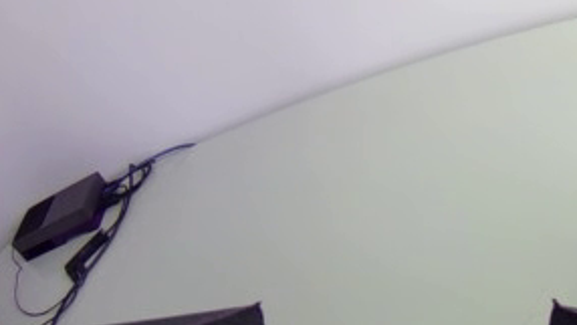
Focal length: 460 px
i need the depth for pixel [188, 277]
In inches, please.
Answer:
Looks like 24.4 inches.
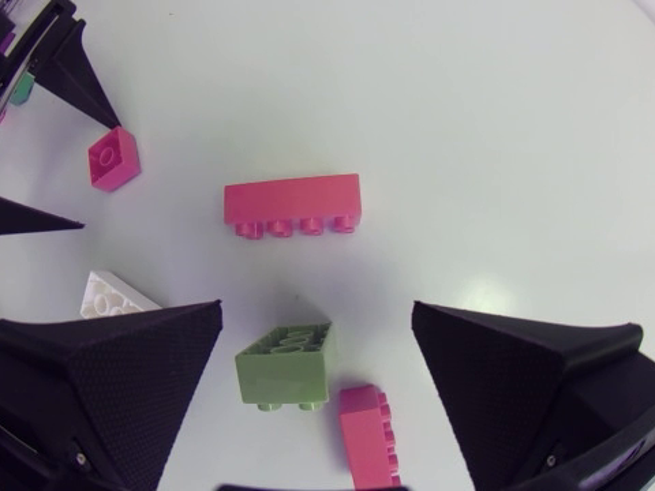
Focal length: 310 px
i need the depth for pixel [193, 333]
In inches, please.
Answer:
Looks like 3.5 inches.
